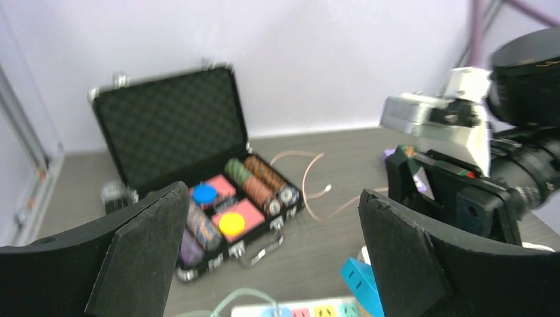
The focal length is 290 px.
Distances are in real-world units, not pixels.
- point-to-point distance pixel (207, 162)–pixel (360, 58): 502mm
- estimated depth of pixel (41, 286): 56mm
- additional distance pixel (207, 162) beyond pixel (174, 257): 531mm
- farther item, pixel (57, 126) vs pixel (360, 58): pixel (360, 58)
